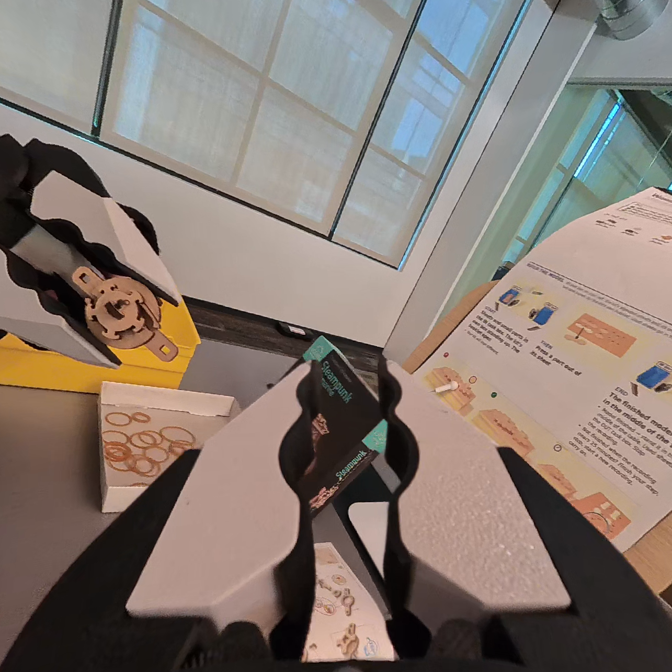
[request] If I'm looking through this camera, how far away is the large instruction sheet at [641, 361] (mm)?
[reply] 347 millimetres
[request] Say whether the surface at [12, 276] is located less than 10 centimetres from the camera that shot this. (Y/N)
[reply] N
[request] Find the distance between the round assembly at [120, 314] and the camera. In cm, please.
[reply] 18.4 centimetres
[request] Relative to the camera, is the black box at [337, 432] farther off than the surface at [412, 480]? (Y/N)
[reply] Y
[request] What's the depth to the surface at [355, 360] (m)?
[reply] 3.469 metres
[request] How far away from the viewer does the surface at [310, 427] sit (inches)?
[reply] 4.0 inches
